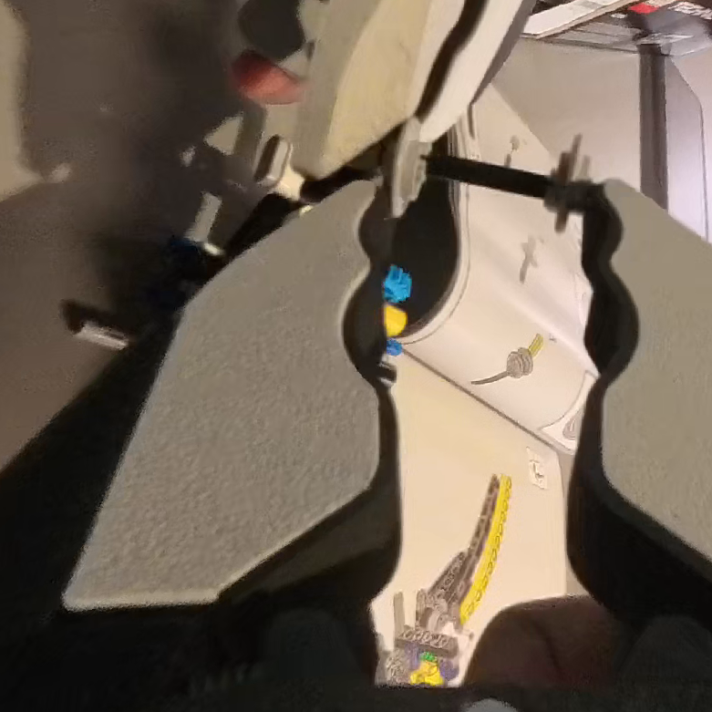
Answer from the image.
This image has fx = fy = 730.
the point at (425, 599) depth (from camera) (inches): 10.5
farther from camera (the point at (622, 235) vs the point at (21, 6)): point at (21, 6)
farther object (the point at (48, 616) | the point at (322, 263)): point at (322, 263)
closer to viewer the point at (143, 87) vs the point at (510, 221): point at (143, 87)
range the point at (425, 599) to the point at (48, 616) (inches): 8.3
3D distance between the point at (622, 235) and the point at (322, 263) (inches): 1.7
